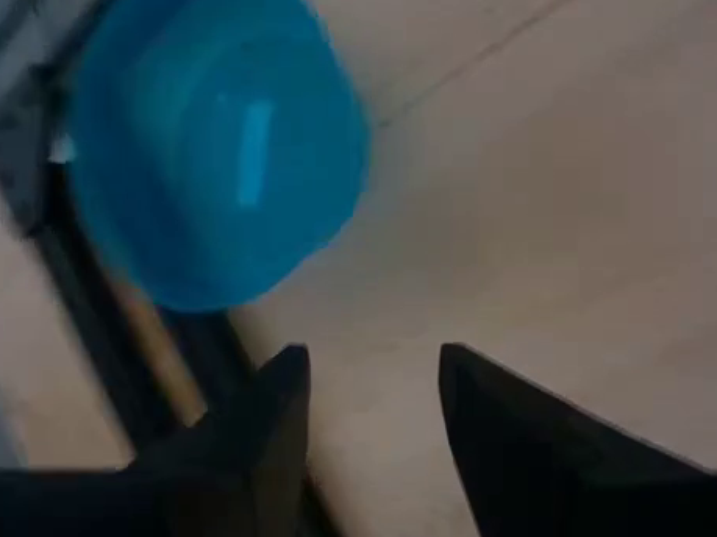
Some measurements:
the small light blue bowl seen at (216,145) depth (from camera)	0.214 meters.
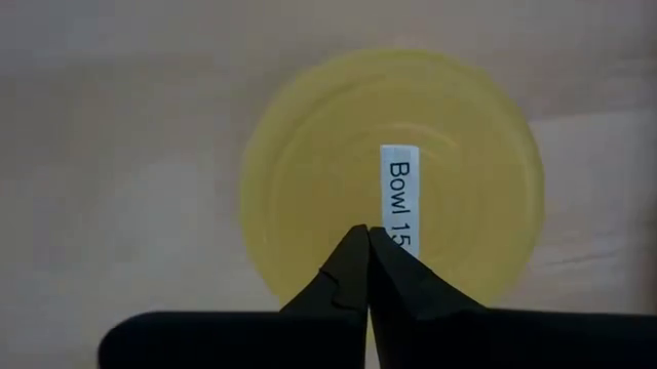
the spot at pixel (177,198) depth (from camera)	0.141 meters.
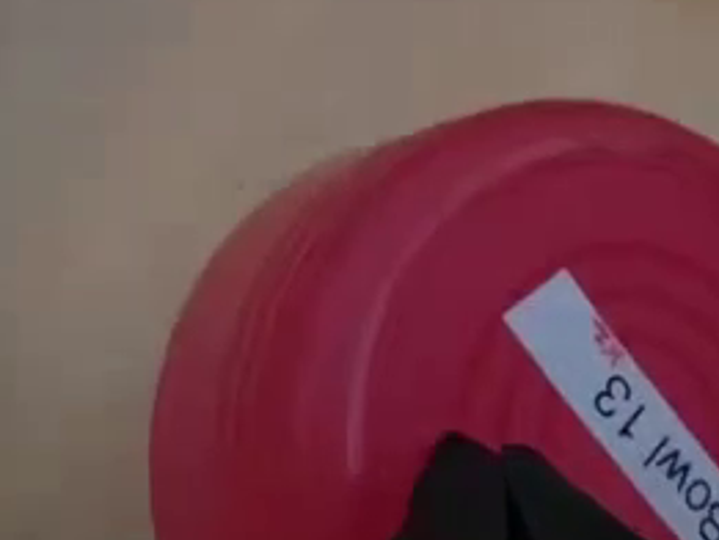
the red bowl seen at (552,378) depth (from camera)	0.108 meters.
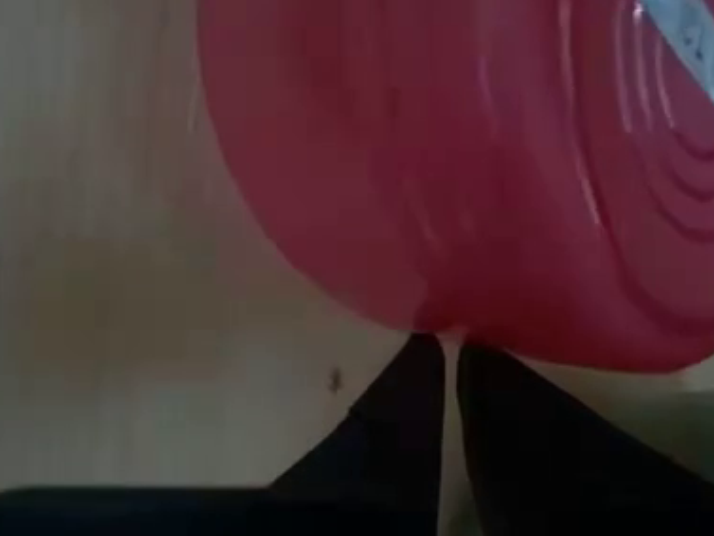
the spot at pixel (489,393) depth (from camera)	0.085 meters.
